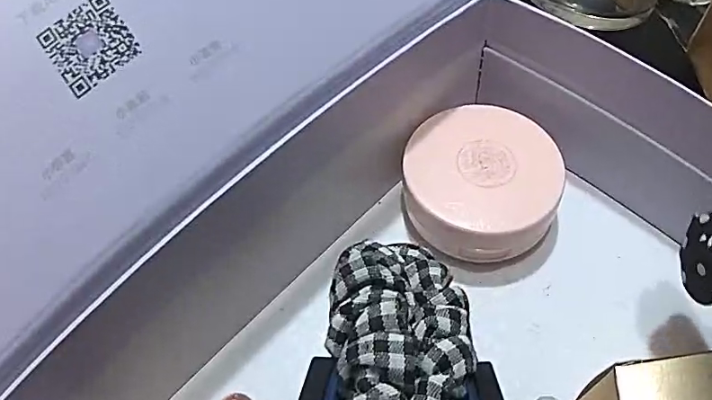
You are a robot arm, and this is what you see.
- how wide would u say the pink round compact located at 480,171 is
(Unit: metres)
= 0.048
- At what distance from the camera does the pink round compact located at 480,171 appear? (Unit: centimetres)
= 16.1
